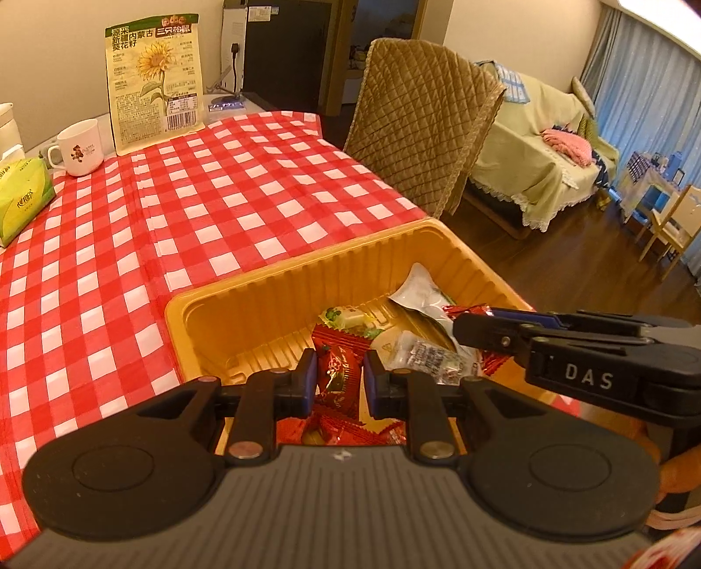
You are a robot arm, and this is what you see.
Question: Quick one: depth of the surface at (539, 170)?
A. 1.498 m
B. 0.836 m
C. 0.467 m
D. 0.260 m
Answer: A

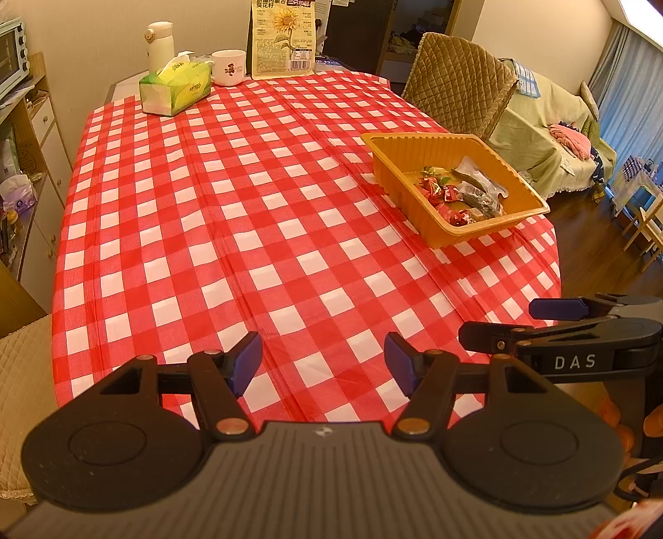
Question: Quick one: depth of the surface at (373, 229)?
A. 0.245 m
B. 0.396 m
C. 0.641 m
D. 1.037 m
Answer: B

